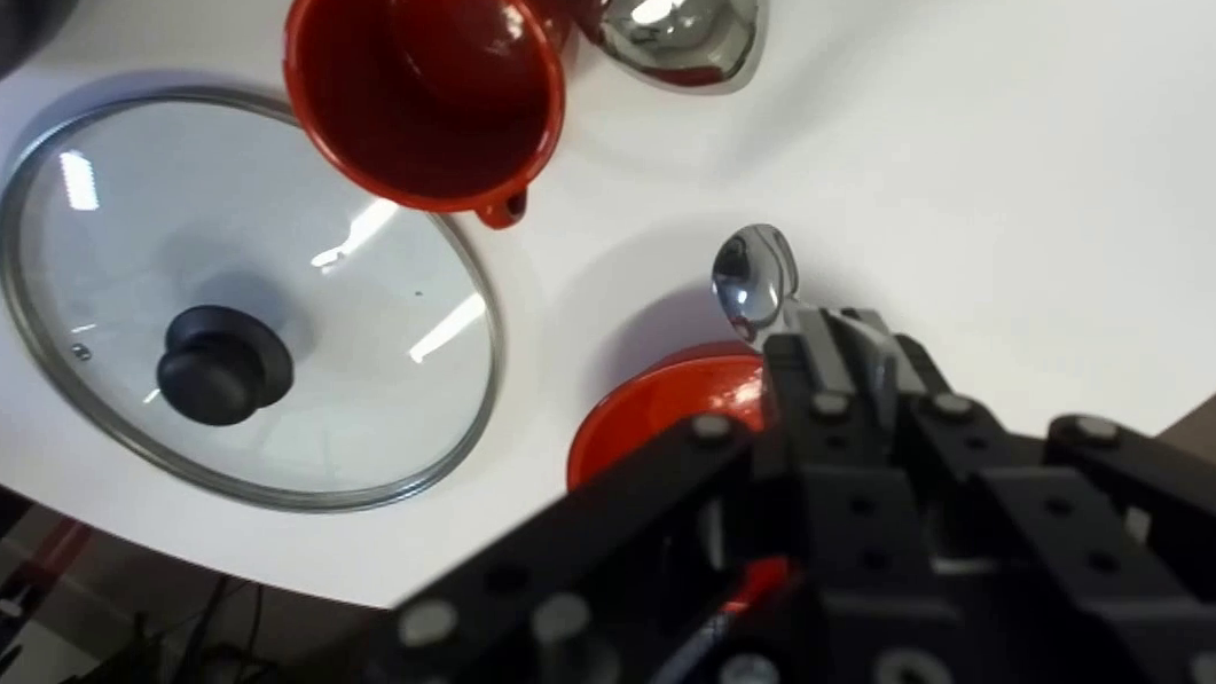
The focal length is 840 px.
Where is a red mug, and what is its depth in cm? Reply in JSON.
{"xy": [429, 26], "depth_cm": 33.8}
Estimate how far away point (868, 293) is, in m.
0.409
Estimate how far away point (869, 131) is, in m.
0.366
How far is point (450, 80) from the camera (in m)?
0.351
